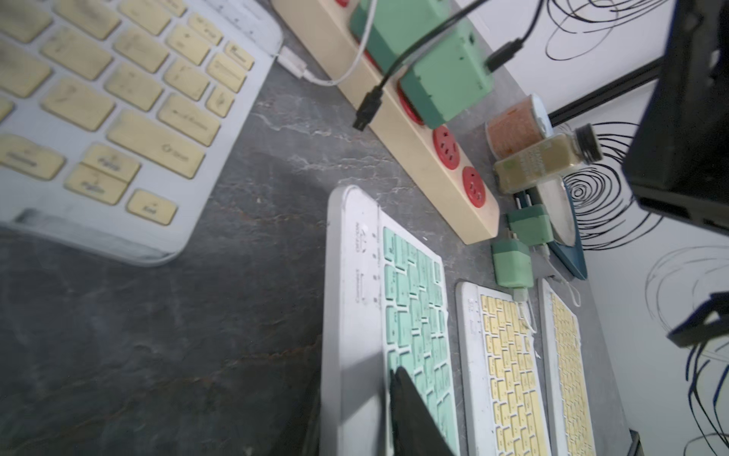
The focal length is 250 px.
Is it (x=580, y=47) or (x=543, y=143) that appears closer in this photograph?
(x=543, y=143)

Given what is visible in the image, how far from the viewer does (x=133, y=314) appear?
8.9 centimetres

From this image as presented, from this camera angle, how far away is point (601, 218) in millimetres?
635

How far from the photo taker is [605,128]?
25.95 inches

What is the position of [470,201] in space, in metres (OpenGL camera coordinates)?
(0.093, 0.024, -0.219)

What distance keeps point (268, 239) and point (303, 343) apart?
0.167ft

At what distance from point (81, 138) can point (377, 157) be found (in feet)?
0.506

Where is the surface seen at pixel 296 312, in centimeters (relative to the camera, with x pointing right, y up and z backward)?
(-3.3, -3.8, -12.6)

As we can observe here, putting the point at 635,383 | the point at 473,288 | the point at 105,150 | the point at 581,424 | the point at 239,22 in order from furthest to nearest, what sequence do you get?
1. the point at 635,383
2. the point at 581,424
3. the point at 473,288
4. the point at 239,22
5. the point at 105,150

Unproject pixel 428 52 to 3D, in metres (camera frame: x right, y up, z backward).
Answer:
(0.040, 0.099, -0.151)

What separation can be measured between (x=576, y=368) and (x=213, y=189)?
0.511 meters

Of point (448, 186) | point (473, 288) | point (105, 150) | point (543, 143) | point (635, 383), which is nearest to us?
point (105, 150)

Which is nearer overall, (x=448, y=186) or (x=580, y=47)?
(x=448, y=186)

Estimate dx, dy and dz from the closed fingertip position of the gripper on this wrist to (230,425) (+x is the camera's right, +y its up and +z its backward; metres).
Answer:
(-0.052, -0.021, -0.004)

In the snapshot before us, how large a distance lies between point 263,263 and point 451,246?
0.173 m

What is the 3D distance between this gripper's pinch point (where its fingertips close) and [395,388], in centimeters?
1.8

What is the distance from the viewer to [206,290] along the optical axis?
10.5 cm

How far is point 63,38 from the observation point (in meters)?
0.091

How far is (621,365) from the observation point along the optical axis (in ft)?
1.857

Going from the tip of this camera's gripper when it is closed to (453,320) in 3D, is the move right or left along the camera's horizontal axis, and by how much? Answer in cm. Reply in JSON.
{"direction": "right", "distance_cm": 7.7}

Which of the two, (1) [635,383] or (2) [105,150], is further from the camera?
(1) [635,383]

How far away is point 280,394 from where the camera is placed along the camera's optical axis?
0.371 ft

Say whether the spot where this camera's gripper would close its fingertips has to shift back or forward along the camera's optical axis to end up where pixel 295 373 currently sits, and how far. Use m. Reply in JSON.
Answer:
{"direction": "forward", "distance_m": 0.024}

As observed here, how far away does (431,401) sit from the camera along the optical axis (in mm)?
143

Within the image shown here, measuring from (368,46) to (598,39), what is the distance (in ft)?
2.251

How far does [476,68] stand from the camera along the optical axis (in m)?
0.148
